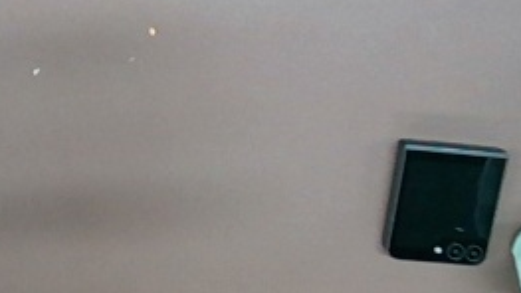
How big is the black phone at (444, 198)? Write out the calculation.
Actual size ≈ 8.4 cm
Endpoints: (435, 260), (453, 143)
Size in pixels = √((453 − 435)² + (260 − 143)²) = 118 px
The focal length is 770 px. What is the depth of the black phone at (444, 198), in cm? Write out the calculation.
Distance = focal length × actual size / size in pixels = 770 × 8.4 / 118 = 54.8 cm
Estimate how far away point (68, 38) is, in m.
0.493
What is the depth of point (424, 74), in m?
0.503
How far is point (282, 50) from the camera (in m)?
0.497
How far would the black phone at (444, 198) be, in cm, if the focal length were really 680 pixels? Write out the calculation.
Distance = focal length × actual size / size in pixels = 680 × 8.4 / 118 = 48.4 cm
